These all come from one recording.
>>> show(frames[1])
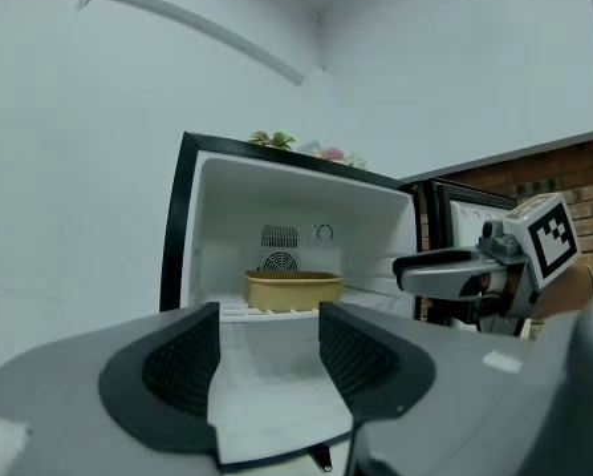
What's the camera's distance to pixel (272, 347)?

43.9 cm

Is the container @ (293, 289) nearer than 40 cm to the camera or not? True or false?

True

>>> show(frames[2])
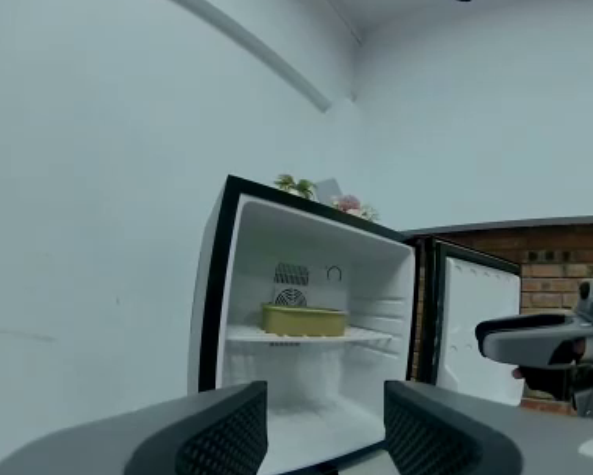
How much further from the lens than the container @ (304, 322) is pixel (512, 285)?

10.8 cm

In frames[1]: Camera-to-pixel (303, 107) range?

100.0 cm

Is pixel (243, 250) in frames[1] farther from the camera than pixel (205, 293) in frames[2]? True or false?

True

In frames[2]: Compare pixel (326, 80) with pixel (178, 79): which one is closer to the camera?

Pixel (178, 79)

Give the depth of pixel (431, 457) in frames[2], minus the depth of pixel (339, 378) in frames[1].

-3.4 cm

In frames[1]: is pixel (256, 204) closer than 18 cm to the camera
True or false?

False

